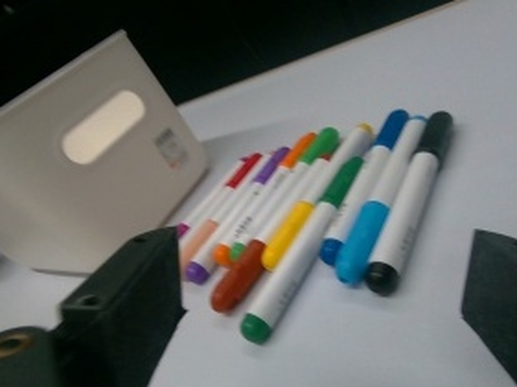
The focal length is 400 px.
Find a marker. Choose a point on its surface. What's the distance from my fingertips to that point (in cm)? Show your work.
Where the fingertips would meet: pixel (315, 244), depth ~ 11.2 cm
Marker: pixel (392, 247), depth ~ 18.7 cm
Ahead = object depth - fingertip depth = 18.7 - 11.2 = 7.5 cm
Right of the fingertips ~ 4.2 cm
Down from the fingertips ~ 0.6 cm
Straight-line distance = sqrt(ahead**2 + right**2 + down**2) = sqrt(7.5**2 + 4.2**2 + 0.6**2) = 8.6 cm
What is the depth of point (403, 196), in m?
0.210
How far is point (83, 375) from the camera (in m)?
0.068
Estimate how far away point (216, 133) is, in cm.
51.3
